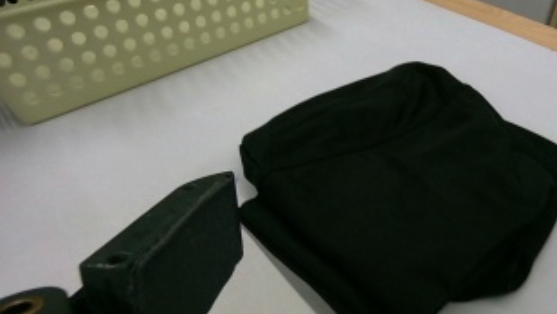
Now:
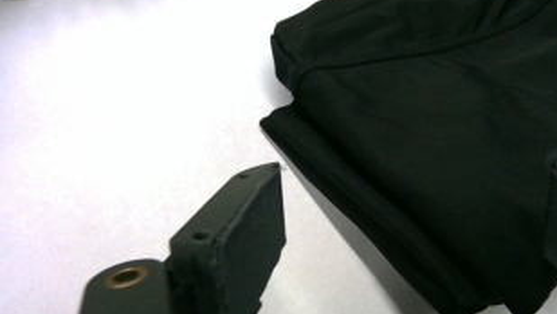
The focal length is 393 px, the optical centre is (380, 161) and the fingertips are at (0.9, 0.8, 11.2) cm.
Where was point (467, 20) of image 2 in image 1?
[387, 122]
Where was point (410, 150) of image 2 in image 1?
[343, 225]
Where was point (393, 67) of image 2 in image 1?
[332, 163]
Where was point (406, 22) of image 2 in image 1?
[341, 127]
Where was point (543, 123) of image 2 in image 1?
[441, 196]
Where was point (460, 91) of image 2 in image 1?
[382, 177]
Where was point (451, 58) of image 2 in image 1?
[376, 152]
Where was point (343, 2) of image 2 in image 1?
[294, 116]
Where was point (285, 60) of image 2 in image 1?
[251, 165]
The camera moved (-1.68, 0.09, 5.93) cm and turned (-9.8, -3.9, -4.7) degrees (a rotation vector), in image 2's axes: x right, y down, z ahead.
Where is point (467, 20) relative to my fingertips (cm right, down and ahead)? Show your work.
Same point in image 1: (387, 122)
Lens distortion: small
Corrected for the turn = (387, 122) rotated by (9.8, 3.9, 4.7) degrees = (421, 54)
Parallax in x = 421 - 467 = -46 px
Pixels from centre = 421 - 380 = 41 px
Depth = (focal length · move right - pixels from centre · move ahead) / parallax = (393 · (-1.68) - 41 · 5.93) / (-46) = (-660.24 - 243.13) / (-46) = -903.37 / (-46) = 19.6 cm
Right of the camera = (x - centre x) · depth / focal length = (467 - 380) · 19.6 / 393 = 4.3 cm
Down from the camera = (y - centre y) · depth / focal length = (20 - 161) · 19.6 / 393 = -7.0 cm
From the fingertips = (right, down, depth) - fingertips = (4.3, -7.0, 19.6) - (0.9, 0.8, 11.2) = (3.4, -7.8, 8.4) cm
Between the fingers? no
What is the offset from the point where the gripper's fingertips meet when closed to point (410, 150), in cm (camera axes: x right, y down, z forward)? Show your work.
Same point in image 1: (343, 225)
Lens distortion: small
Corrected for the turn = (343, 225) rotated by (9.8, 3.9, 4.7) degrees = (368, 155)
Parallax in x = 368 - 410 = -42 px
Pixels from centre = 368 - 380 = -12 px
Depth = (focal length · move right - pixels from centre · move ahead) / parallax = (393 · (-1.68) - (-12) · 5.93) / (-42) = (-660.24 - (-71.16)) / (-42) = -589.08 / (-42) = 14.0 cm
Right of the camera = (x - centre x) · depth / focal length = (410 - 380) · 14.0 / 393 = 1.1 cm
Down from the camera = (y - centre y) · depth / focal length = (150 - 161) · 14.0 / 393 = -0.4 cm
From the fingertips = (right, down, depth) - fingertips = (1.1, -0.4, 14.0) - (0.9, 0.8, 11.2) = (0.2, -1.2, 2.8) cm
Between the fingers? no
